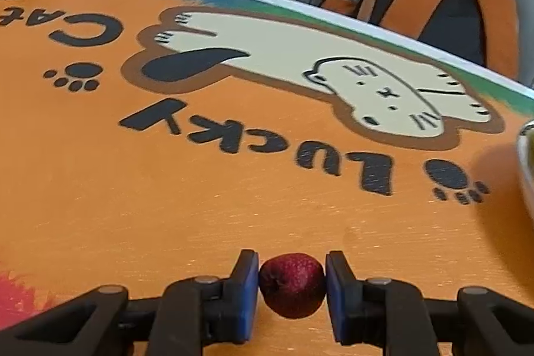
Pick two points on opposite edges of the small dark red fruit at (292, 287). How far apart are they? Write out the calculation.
True size ~ 2.2 cm
Edges: (289, 253), (296, 318)
Apparent size = sqrt((296 - 289)**2 + (318 - 253)**2) = 65 px
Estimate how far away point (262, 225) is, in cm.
23.1
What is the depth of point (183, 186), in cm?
23.7
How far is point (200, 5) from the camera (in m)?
0.42
